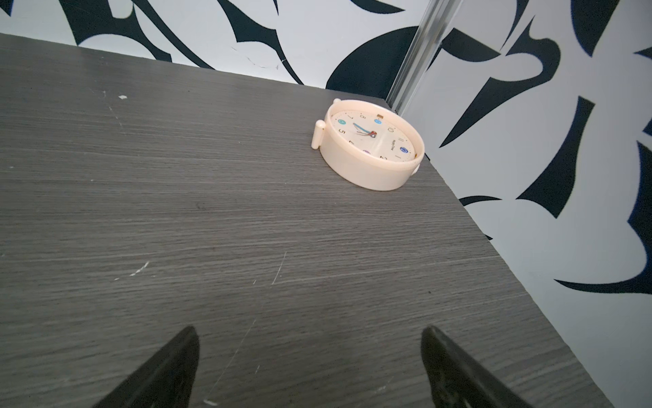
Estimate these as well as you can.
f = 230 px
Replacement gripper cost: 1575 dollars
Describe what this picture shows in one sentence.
A small pale peach clock lies face up near the far corner of a dark wood-grain table, with black-and-white patterned panels behind it and two dark gripper fingers in the foreground.
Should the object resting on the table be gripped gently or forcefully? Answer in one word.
Gently
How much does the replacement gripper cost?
The replacement gripper costs 1575 dollars.
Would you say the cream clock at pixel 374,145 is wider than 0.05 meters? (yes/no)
Yes.
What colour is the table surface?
Dark greyish brown
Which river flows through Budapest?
The Danube
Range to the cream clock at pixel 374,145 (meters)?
0.249
